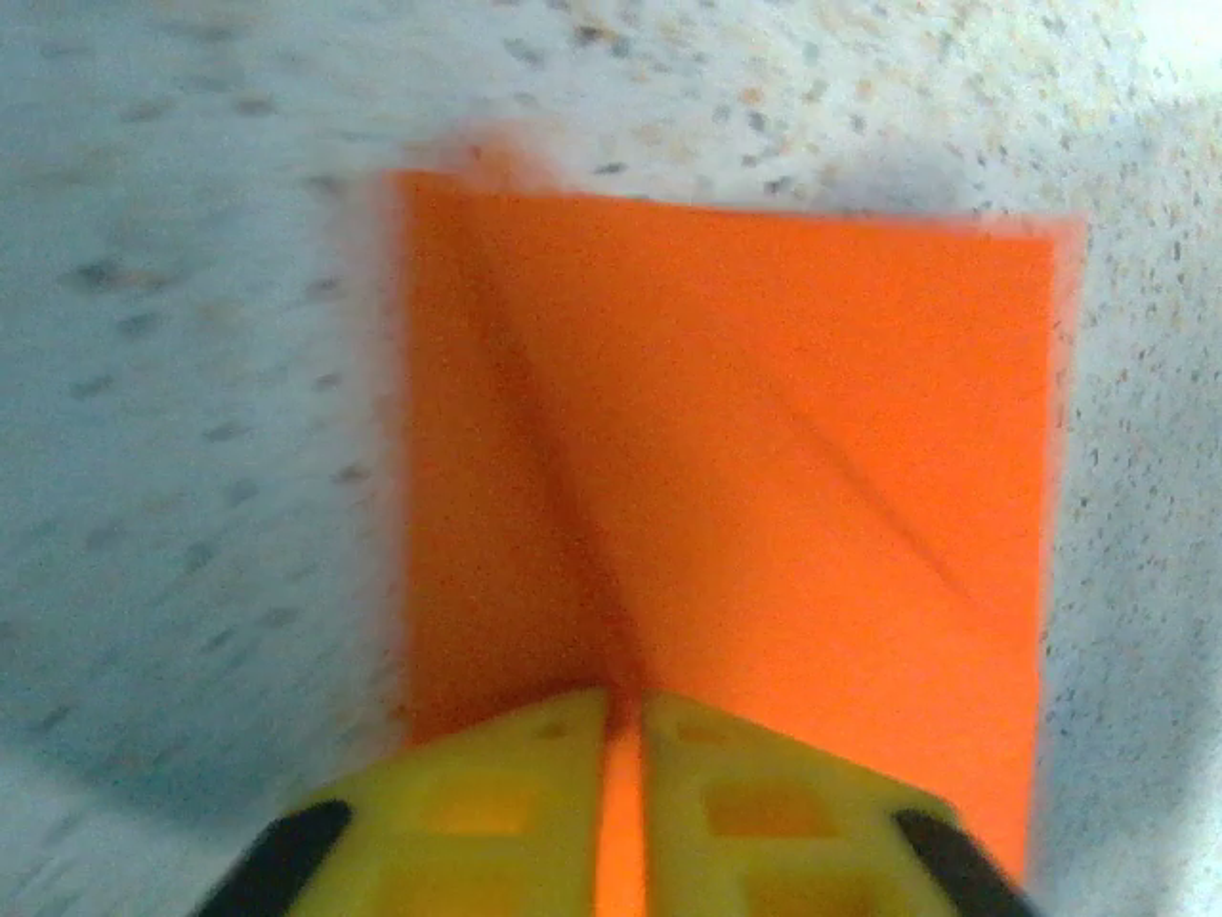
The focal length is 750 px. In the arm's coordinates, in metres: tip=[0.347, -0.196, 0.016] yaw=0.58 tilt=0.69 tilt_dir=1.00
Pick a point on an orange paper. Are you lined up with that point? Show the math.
Orange paper: at (732, 453)
Where the gripper would land if lowered straight down: (600, 714)
Offset right in the image ≈ 0.021 m
Offset up in the image ≈ 0.033 m
Image right, in the arm's axes = (cos(yaw), sin(yaw)) = (cos(0.58), sin(0.58)) = (0.836, 0.548)
Image up, in the arm's axes = (-sin(yaw), cos(yaw)) = (-0.548, 0.836)
Move = offset right · image right + offset up · image up = 0.021 · (0.836, 0.548) + 0.033 · (-0.548, 0.836) = (-0.001, 0.039) m
Goal = tip + move = (0.347, -0.196) + (-0.001, 0.039) = (0.346, -0.157) m
Distance to move = √((-0.001)² + 0.039²) = 0.039 m
Lined up (within 0.02 m)? 0.039 ≥ 0.02, so no
